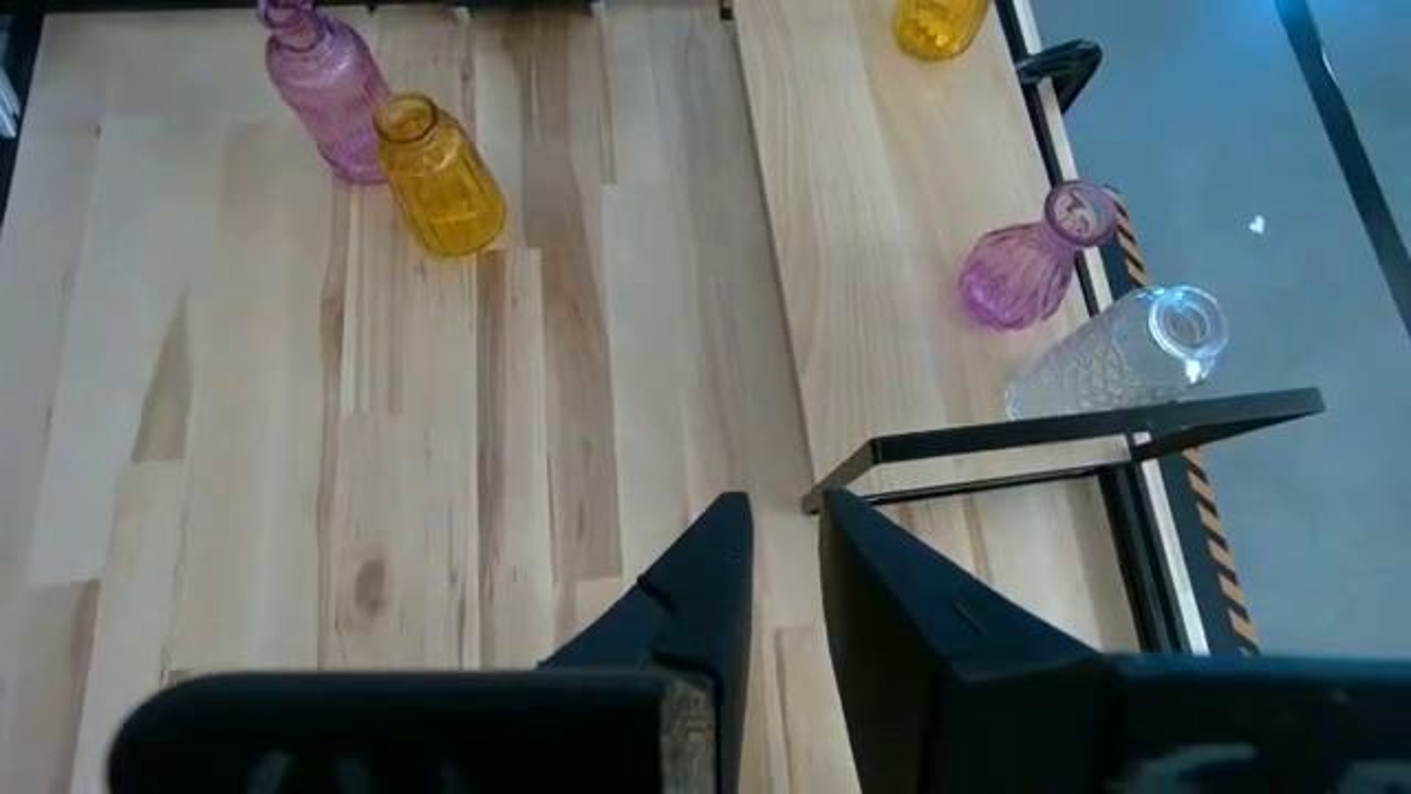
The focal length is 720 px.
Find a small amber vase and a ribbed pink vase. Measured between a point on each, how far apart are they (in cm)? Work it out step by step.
Small amber vase: pixel (448, 195), depth: about 44.2 cm
Ribbed pink vase: pixel (325, 73), depth: about 42.3 cm
Offset across the image: about 9.6 cm
Depth offset = 44.2 - 42.3 = 1.9 cm
Total distance = sqrt(offset across the image^2 + depth offset^2) = sqrt(9.6^2 + 1.9^2) = 9.8 cm
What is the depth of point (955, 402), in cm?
43.8
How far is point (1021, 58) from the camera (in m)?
0.549
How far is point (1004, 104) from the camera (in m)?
0.505
